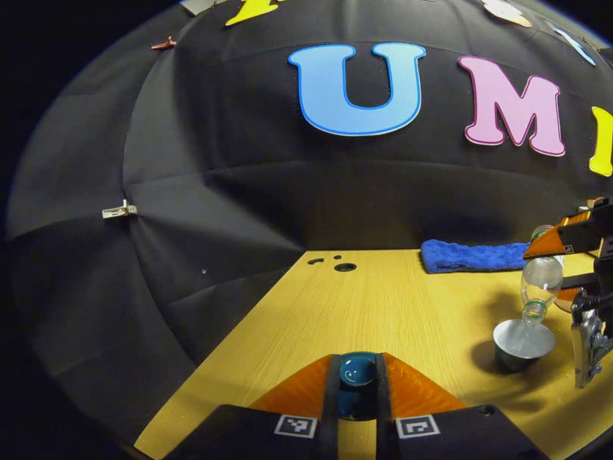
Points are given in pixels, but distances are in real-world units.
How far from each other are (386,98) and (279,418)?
607mm

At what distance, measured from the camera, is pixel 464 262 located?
439 millimetres

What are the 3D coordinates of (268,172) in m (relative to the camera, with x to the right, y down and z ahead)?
(-0.102, -0.169, 0.590)

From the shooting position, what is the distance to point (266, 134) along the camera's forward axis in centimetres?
54.7

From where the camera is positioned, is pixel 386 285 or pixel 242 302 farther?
pixel 242 302

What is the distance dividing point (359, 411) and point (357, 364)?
0.04 metres

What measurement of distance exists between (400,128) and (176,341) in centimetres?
82.6

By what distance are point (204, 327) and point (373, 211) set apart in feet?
1.95

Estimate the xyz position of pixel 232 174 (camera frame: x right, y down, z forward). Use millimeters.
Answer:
(-205, -173, 609)

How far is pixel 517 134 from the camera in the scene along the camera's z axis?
379 millimetres

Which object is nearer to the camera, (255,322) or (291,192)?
(255,322)

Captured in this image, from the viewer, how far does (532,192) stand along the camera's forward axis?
424mm

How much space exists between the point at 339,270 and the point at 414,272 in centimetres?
17.7

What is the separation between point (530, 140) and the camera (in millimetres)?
370

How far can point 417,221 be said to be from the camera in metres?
0.56

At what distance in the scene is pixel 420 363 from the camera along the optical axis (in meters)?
0.21

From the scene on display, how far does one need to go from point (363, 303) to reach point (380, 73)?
57.5 centimetres

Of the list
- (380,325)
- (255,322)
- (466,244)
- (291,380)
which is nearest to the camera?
(291,380)

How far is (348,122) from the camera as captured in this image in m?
0.49

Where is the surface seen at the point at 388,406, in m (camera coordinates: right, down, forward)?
(0.031, 0.086, 0.069)

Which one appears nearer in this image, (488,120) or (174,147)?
(488,120)

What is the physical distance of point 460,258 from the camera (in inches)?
18.23

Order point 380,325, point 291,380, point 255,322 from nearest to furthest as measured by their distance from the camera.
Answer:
1. point 291,380
2. point 380,325
3. point 255,322
